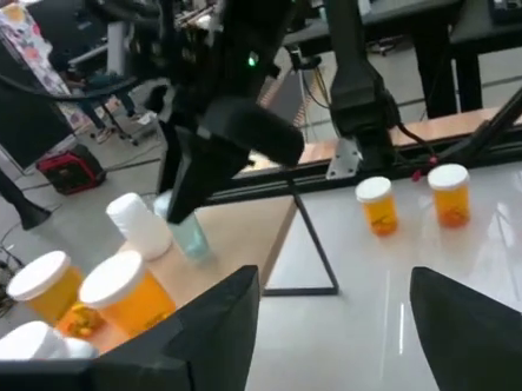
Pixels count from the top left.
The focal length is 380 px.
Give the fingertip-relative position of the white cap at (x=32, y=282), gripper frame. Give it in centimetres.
21.6 to the left; 9.0 down; 15.6 forward
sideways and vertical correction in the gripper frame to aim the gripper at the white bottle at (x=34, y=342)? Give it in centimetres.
14.7 to the left; 7.2 down
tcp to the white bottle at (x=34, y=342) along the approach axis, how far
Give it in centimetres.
6.3
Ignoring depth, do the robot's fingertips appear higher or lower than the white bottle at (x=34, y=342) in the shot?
higher
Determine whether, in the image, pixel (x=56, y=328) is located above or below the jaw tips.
below
